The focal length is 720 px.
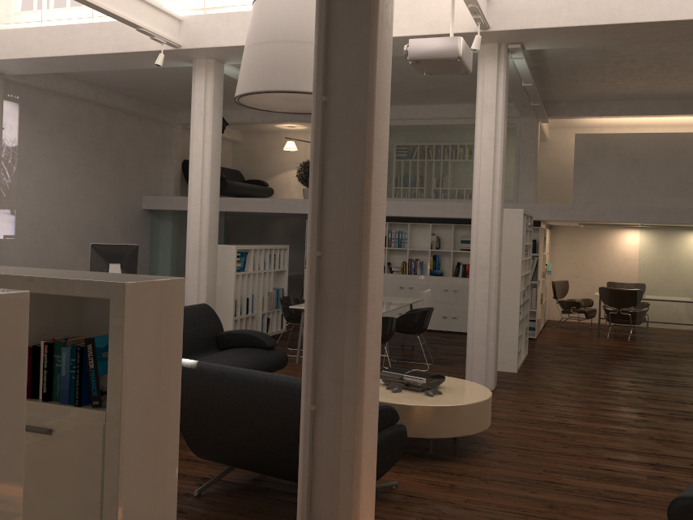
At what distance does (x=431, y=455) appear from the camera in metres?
7.26

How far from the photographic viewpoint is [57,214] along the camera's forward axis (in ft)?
51.7

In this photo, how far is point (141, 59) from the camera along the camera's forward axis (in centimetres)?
1200

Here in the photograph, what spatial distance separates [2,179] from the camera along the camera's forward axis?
14.2 m

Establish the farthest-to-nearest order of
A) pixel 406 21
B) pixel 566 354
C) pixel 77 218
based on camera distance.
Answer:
pixel 77 218
pixel 566 354
pixel 406 21

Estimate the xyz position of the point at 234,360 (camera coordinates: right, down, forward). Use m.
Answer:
(-1.37, 1.23, 8.81)

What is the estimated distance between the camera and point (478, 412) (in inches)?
283

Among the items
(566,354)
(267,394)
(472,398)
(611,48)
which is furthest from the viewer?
(566,354)

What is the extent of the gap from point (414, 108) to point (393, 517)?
42.3ft

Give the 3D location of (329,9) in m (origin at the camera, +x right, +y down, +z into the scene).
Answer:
(-0.10, -1.54, 4.38)

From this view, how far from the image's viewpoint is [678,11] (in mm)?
8834

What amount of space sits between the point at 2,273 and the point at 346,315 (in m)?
1.94

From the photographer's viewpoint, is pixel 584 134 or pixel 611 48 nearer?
pixel 611 48

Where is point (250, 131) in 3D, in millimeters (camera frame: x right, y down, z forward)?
(-3063, -4098, 22792)

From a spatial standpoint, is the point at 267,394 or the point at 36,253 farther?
the point at 36,253

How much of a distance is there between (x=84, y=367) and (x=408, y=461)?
4176 mm

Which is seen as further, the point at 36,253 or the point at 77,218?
the point at 77,218

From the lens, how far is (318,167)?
4.42 metres

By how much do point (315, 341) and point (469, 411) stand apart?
3179 mm

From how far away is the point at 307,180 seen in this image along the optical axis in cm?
1875

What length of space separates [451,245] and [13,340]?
47.7ft

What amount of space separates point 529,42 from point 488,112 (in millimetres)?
1128

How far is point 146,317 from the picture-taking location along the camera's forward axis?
3.68m
